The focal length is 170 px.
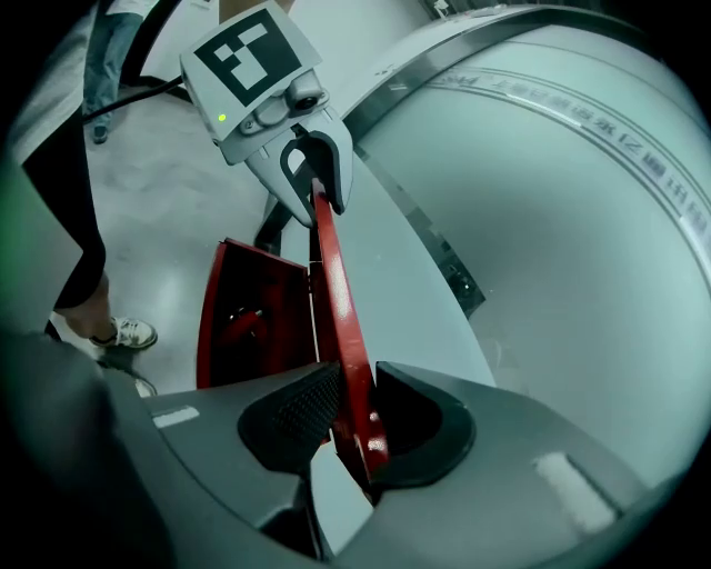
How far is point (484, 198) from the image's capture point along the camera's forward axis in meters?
0.25

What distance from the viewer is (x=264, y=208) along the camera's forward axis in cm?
112.1

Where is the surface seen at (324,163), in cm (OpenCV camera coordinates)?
(-3.4, -12.2, 15.3)

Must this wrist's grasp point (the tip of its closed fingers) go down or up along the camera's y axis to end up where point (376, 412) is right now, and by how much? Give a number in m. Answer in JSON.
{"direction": "down", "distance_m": 0.036}

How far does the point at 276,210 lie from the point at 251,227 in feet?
0.91

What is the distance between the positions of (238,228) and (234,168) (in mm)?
715

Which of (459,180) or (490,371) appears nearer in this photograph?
(490,371)

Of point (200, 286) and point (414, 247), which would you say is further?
point (200, 286)

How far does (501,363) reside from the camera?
0.18 m

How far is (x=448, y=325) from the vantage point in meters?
0.25

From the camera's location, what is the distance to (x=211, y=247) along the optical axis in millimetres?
718

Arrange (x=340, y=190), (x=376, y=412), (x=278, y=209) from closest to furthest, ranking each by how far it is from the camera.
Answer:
(x=376, y=412) < (x=340, y=190) < (x=278, y=209)

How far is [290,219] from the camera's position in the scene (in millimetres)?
881

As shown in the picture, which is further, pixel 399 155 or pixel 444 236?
pixel 399 155

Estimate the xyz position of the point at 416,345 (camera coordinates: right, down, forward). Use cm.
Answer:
(10.4, 11.4, 27.7)

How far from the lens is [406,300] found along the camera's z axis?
315 millimetres

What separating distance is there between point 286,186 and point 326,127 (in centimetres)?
6.6

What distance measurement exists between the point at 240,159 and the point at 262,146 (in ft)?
0.07

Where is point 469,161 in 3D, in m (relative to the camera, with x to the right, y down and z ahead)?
(0.246, -0.261, 0.280)

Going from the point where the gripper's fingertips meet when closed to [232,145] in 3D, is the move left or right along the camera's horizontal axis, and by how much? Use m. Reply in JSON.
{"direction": "left", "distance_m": 0.089}

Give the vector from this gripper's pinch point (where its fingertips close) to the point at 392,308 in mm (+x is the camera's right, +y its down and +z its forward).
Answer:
(78, 2, 222)

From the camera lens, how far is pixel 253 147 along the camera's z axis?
0.10 meters

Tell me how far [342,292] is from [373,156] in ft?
2.00

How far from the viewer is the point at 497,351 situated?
0.19 meters

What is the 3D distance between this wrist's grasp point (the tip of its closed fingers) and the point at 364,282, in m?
0.29

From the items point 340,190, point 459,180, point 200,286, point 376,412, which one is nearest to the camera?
point 376,412

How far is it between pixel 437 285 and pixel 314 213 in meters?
0.24
